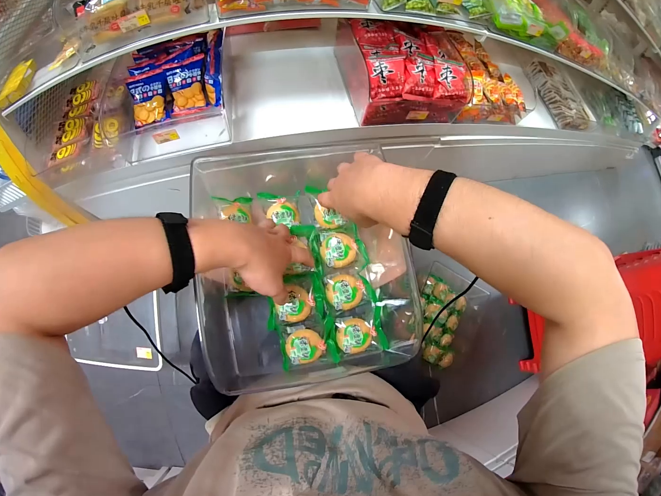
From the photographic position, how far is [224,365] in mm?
367

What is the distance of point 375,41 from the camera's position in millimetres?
473

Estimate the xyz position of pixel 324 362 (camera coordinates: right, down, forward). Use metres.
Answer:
(-0.009, 0.173, 0.417)

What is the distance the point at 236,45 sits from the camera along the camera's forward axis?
0.602 m

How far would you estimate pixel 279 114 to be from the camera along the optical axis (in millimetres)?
575

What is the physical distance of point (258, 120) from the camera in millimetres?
564

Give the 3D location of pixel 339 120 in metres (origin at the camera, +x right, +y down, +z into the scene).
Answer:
(0.019, -0.275, 0.589)

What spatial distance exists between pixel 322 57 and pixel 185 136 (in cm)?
39.8

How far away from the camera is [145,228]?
207mm

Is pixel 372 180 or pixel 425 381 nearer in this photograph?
pixel 372 180

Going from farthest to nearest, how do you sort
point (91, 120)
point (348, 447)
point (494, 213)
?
point (91, 120) > point (348, 447) > point (494, 213)

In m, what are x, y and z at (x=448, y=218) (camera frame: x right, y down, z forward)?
(0.095, -0.023, 0.220)

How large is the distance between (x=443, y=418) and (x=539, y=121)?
3.648 feet

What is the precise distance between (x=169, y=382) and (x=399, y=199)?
0.934 m

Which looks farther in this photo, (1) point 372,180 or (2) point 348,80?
(2) point 348,80

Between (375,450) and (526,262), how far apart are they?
21.1 cm

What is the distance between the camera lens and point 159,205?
0.503m

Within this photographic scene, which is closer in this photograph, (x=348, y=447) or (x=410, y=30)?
(x=348, y=447)

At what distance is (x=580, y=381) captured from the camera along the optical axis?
12.8 centimetres

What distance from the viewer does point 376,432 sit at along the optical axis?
0.257 meters

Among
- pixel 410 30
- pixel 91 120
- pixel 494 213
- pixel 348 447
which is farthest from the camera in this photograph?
pixel 410 30

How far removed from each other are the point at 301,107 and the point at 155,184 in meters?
0.353

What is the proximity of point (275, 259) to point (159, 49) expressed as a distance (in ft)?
1.865
